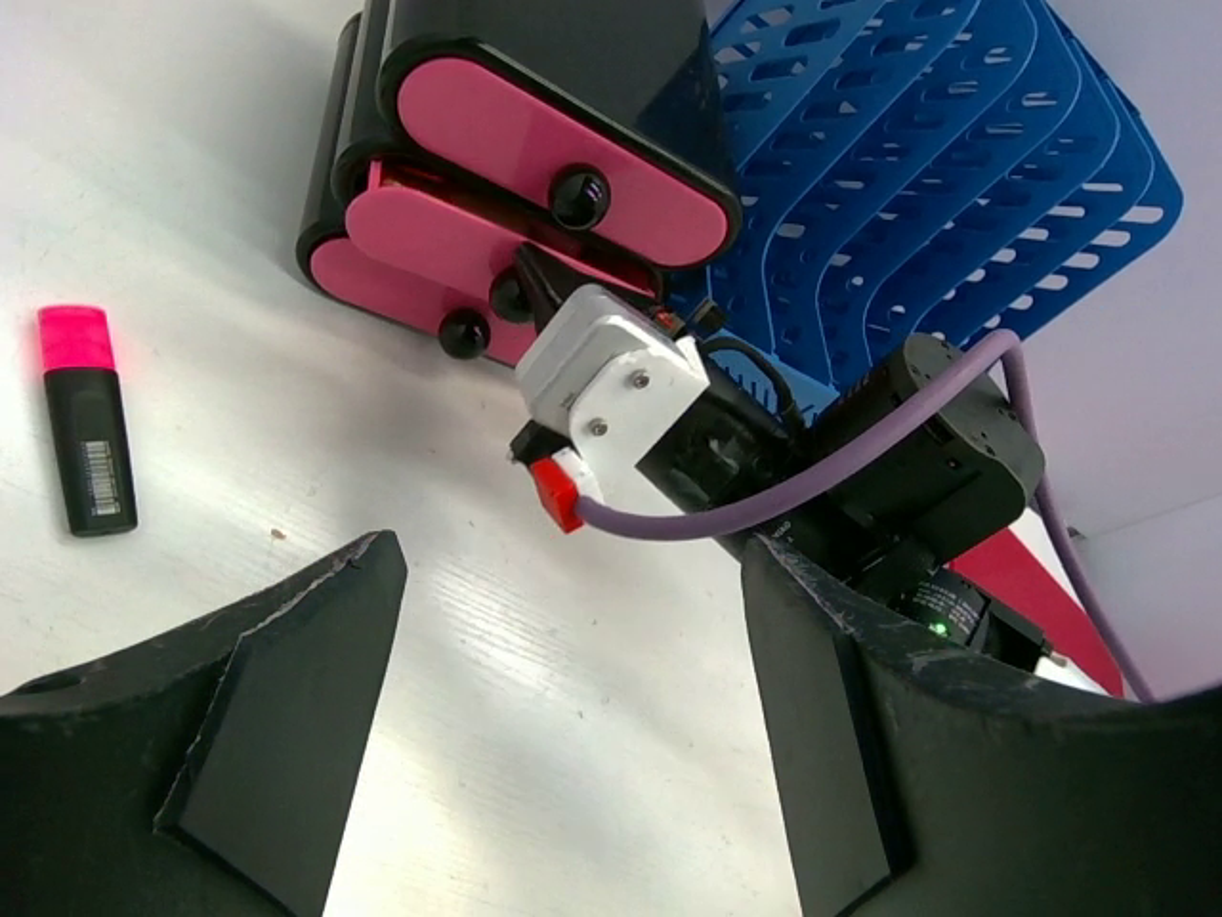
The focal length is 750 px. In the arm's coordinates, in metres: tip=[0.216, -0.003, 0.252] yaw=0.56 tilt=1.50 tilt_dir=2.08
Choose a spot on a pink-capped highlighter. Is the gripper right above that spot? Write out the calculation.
Pink-capped highlighter: pixel (79, 358)
Going straight down, the gripper lands at: (239, 763)
Gap right in the picture ≈ -0.113 m
Gap up in the picture ≈ 0.149 m
Picture right, in the arm's axes = (cos(yaw), sin(yaw)) = (cos(0.56), sin(0.56)) = (0.847, 0.531)
Picture up, in the arm's axes = (-sin(yaw), cos(yaw)) = (-0.531, 0.847)
Move = gap right × picture right + gap up × picture up = -0.113 × (0.847, 0.531) + 0.149 × (-0.531, 0.847) = (-0.175, 0.066) m
Goal = tip + move = (0.216, -0.003) + (-0.175, 0.066) = (0.041, 0.063) m
Length of the move = √((-0.175)² + 0.066²) = 0.187 m
Lined up (within 0.02 m)? 0.187 ≥ 0.02, so no
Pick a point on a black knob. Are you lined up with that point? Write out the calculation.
Black knob: pixel (464, 333)
Going straight down, the gripper lands at: (239, 763)
Gap right in the picture ≈ 0.050 m
Gap up in the picture ≈ 0.234 m
Picture right, in the arm's axes = (cos(yaw), sin(yaw)) = (cos(0.56), sin(0.56)) = (0.847, 0.531)
Picture up, in the arm's axes = (-sin(yaw), cos(yaw)) = (-0.531, 0.847)
Move = gap right × picture right + gap up × picture up = 0.050 × (0.847, 0.531) + 0.234 × (-0.531, 0.847) = (-0.082, 0.225) m
Goal = tip + move = (0.216, -0.003) + (-0.082, 0.225) = (0.134, 0.222) m
Length of the move = √((-0.082)² + 0.225²) = 0.239 m
Lined up (within 0.02 m)? 0.239 ≥ 0.02, so no
